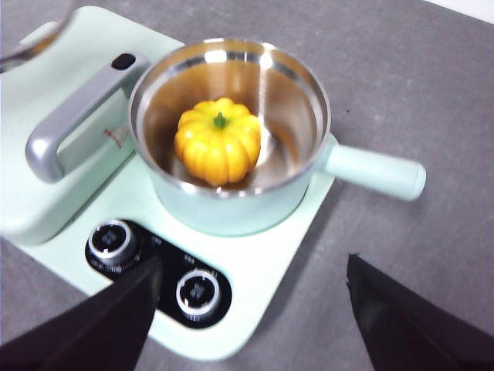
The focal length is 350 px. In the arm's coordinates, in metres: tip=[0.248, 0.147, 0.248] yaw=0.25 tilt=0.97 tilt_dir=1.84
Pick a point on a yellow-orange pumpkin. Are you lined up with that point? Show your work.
Yellow-orange pumpkin: pixel (218, 140)
Going straight down, the gripper lands at: (257, 361)
Gap right in the picture ≈ -0.034 m
Gap up in the picture ≈ 0.150 m
Picture right, in the arm's axes = (cos(yaw), sin(yaw)) = (cos(0.25), sin(0.25)) = (0.969, 0.247)
Picture up, in the arm's axes = (-sin(yaw), cos(yaw)) = (-0.247, 0.969)
Move = gap right × picture right + gap up × picture up = -0.034 × (0.969, 0.247) + 0.150 × (-0.247, 0.969) = (-0.070, 0.137) m
Target = tip + move = (0.248, 0.147) + (-0.070, 0.137) = (0.178, 0.284) m
Distance to move = √((-0.070)² + 0.137²) = 0.154 m
Lined up (within 0.02 m)? 0.154 ≥ 0.02, so no
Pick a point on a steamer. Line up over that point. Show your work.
Steamer: pixel (251, 210)
Going straight down, the gripper lands at: (257, 361)
Gap right in the picture ≈ -0.005 m
Gap up in the picture ≈ 0.086 m
Picture right, in the arm's axes = (cos(yaw), sin(yaw)) = (cos(0.25), sin(0.25)) = (0.969, 0.247)
Picture up, in the arm's axes = (-sin(yaw), cos(yaw)) = (-0.247, 0.969)
Move = gap right × picture right + gap up × picture up = -0.005 × (0.969, 0.247) + 0.086 × (-0.247, 0.969) = (-0.026, 0.082) m
Target = tip + move = (0.248, 0.147) + (-0.026, 0.082) = (0.222, 0.229) m
Distance to move = √((-0.026)² + 0.082²) = 0.086 m
Lined up before the move (within 0.02 m)? 0.086 ≥ 0.02, so no
